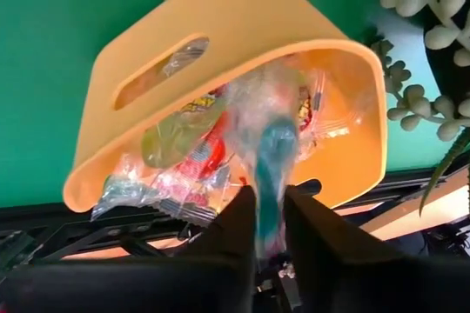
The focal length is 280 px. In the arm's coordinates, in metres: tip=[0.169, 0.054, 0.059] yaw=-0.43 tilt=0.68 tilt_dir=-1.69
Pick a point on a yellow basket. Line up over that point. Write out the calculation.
Yellow basket: pixel (139, 61)
Going straight down, the gripper lands at: (230, 81)
Gap right in the image ~ -0.033 m
Gap up in the image ~ 0.046 m
Image right, in the arm's axes = (cos(yaw), sin(yaw)) = (cos(-0.43), sin(-0.43)) = (0.909, -0.417)
Image up, in the arm's axes = (-sin(yaw), cos(yaw)) = (0.417, 0.909)
Move = gap right * image right + gap up * image up = -0.033 * (0.909, -0.417) + 0.046 * (0.417, 0.909) = (-0.011, 0.056) m
Goal = tip + move = (0.169, 0.054) + (-0.011, 0.056) = (0.158, 0.110) m
Distance to move = sqrt((-0.011)**2 + 0.056**2) = 0.057 m
Lined up already (within 0.02 m)? 0.057 >= 0.02, so no
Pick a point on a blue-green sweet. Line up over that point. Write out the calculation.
Blue-green sweet: pixel (271, 175)
Going straight down, the gripper lands at: (230, 81)
Gap right in the image ~ 0.001 m
Gap up in the image ~ 0.015 m (measured parallel to the ground, though from here the point appears below the landing spot)
Image right, in the arm's axes = (cos(yaw), sin(yaw)) = (cos(-0.43), sin(-0.43)) = (0.909, -0.417)
Image up, in the arm's axes = (-sin(yaw), cos(yaw)) = (0.417, 0.909)
Move = gap right * image right + gap up * image up = 0.001 * (0.909, -0.417) + 0.015 * (0.417, 0.909) = (0.007, 0.013) m
Goal = tip + move = (0.169, 0.054) + (0.007, 0.013) = (0.176, 0.067) m
Distance to move = sqrt(0.007**2 + 0.013**2) = 0.015 m
Lined up already (within 0.02 m)? 0.015 < 0.02, so yes
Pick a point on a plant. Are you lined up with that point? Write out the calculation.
Plant: pixel (466, 57)
Going straight down, the gripper lands at: (230, 81)
Gap right in the image ~ 0.080 m
Gap up in the image ~ 0.036 m
Image right, in the arm's axes = (cos(yaw), sin(yaw)) = (cos(-0.43), sin(-0.43)) = (0.909, -0.417)
Image up, in the arm's axes = (-sin(yaw), cos(yaw)) = (0.417, 0.909)
Move = gap right * image right + gap up * image up = 0.080 * (0.909, -0.417) + 0.036 * (0.417, 0.909) = (0.088, -0.001) m
Goal = tip + move = (0.169, 0.054) + (0.088, -0.001) = (0.257, 0.053) m
Distance to move = sqrt(0.088**2 + (-0.001)**2) = 0.088 m
Lined up (within 0.02 m)? 0.088 >= 0.02, so no
